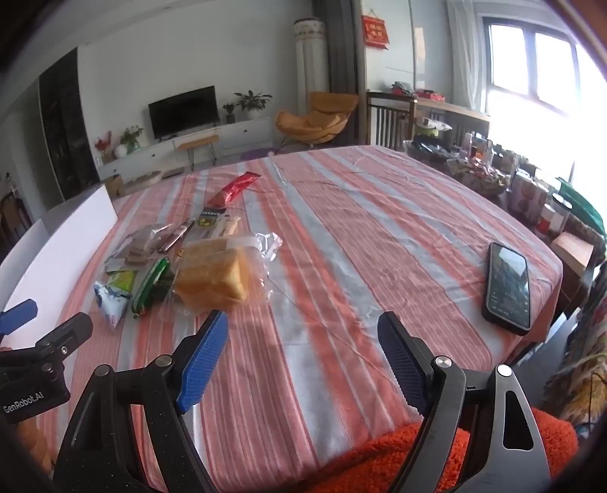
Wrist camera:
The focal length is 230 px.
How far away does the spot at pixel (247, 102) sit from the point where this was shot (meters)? ~2.36 m.
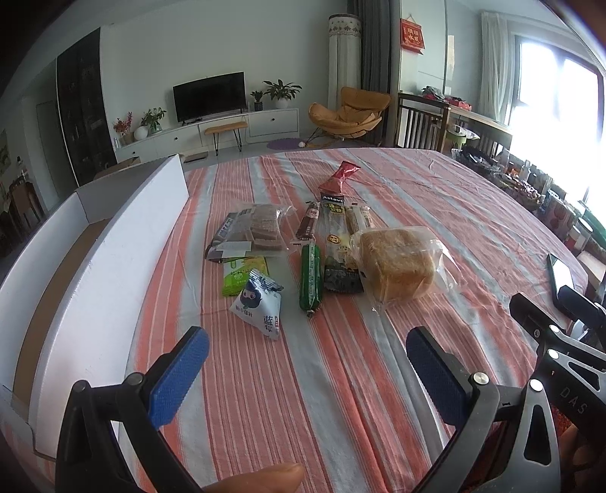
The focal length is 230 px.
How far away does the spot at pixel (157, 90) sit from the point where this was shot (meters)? ~1.77 m.
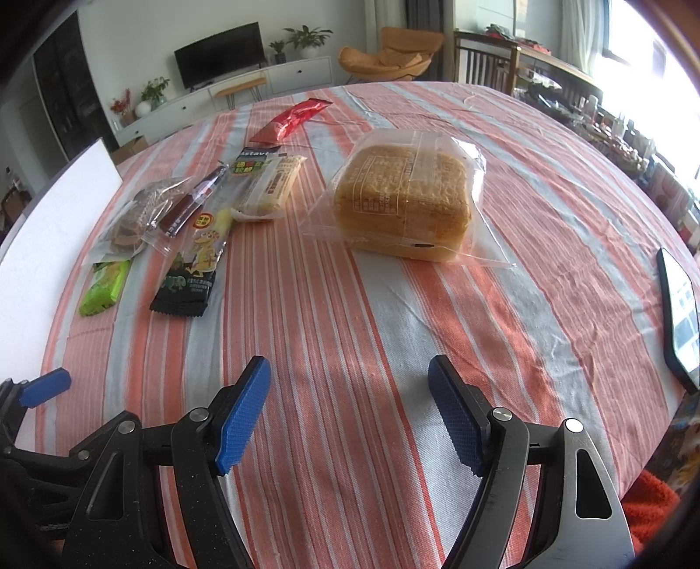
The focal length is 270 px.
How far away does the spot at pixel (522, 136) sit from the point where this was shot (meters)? ~0.28 m.
